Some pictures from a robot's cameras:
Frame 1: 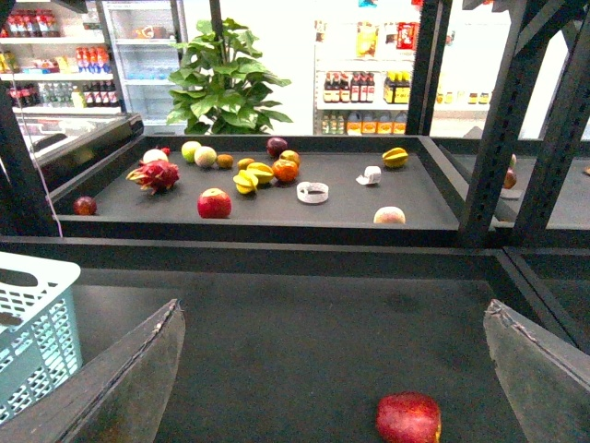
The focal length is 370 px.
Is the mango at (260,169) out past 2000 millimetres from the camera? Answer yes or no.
No.
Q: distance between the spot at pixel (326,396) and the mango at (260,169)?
Around 855 millimetres.
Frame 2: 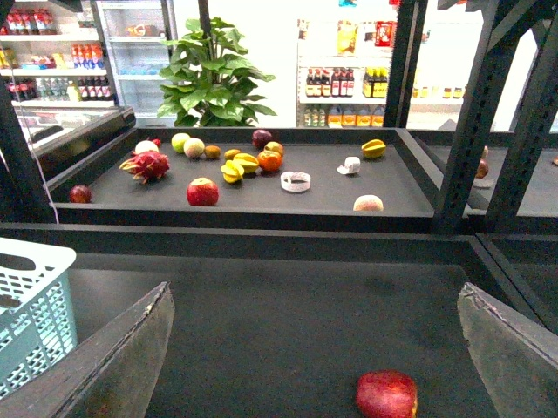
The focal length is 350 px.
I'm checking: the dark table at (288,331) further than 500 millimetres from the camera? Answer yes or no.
Yes.
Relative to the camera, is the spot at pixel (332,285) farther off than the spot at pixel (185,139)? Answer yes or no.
No.
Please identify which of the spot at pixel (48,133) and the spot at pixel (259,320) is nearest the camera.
The spot at pixel (259,320).
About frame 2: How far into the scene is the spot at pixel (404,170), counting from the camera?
Around 1268 millimetres.
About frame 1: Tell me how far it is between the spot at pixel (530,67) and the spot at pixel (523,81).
Around 23 millimetres.
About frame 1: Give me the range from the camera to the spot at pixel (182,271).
Around 845 millimetres.
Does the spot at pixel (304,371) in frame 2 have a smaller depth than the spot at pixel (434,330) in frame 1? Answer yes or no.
Yes.
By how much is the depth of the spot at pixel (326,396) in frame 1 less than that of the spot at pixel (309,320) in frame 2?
98 millimetres.
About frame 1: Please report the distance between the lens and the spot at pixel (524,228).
Around 803 millimetres.
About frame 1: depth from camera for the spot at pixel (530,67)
Around 630 millimetres.
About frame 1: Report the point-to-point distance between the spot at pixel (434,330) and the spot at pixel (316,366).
Around 235 millimetres.
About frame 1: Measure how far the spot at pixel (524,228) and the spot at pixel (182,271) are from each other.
Around 775 millimetres.
